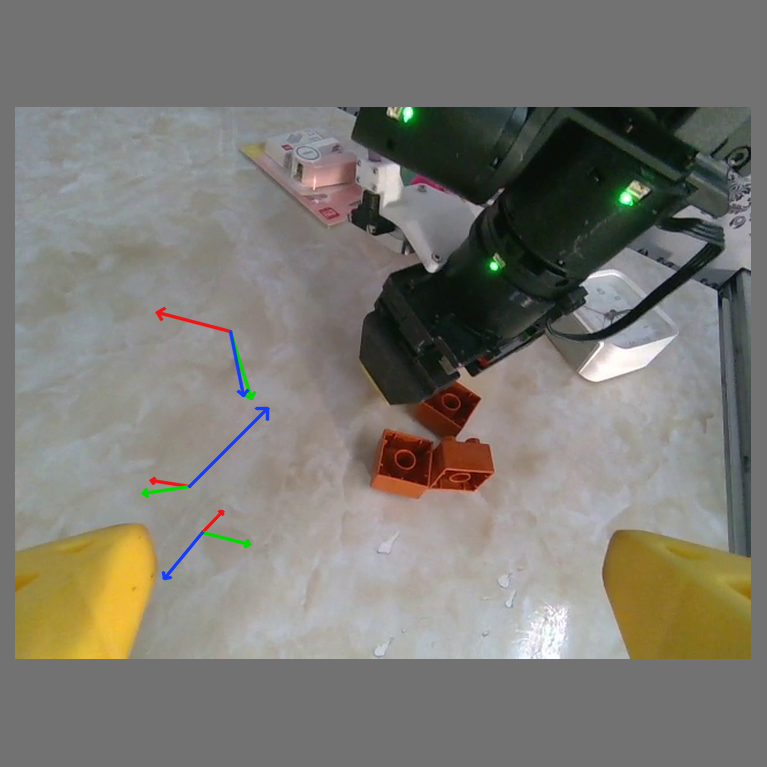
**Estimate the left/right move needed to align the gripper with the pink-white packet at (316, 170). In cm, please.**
Left: 5.8 cm.

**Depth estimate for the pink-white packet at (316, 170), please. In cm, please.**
41.8 cm.

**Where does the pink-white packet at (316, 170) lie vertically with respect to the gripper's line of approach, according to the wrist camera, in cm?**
Up: 6.9 cm.

